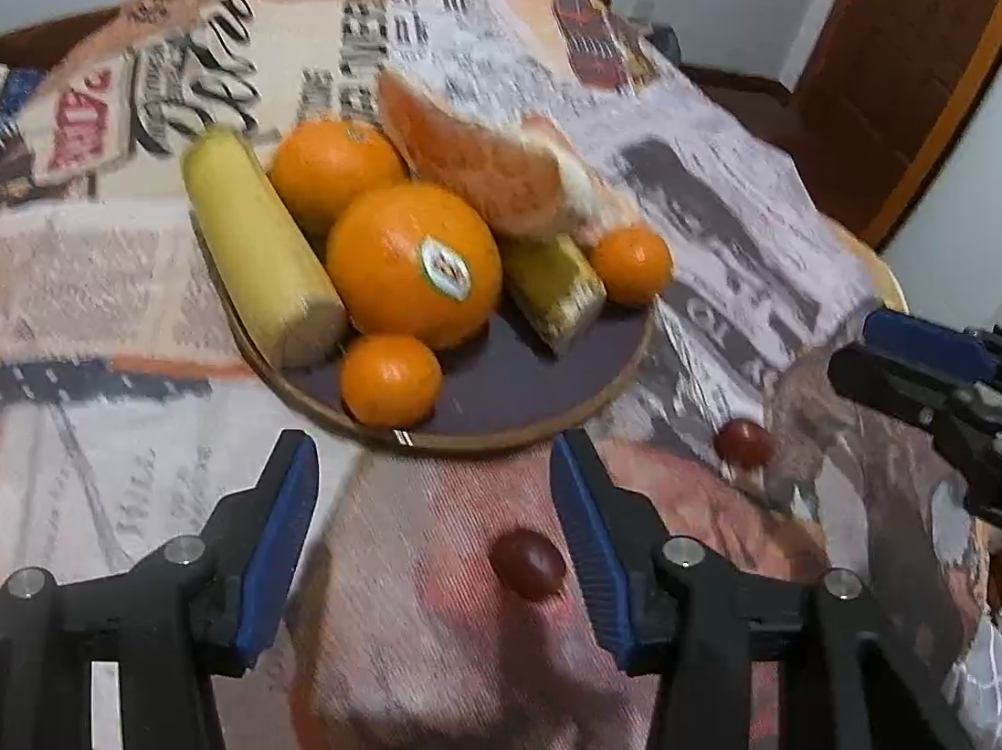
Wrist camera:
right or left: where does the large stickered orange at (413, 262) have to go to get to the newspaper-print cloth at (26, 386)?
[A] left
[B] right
A
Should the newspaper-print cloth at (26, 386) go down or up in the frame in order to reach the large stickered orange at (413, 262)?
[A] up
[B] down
A
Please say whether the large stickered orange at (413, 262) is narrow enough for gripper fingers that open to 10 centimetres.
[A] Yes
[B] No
A
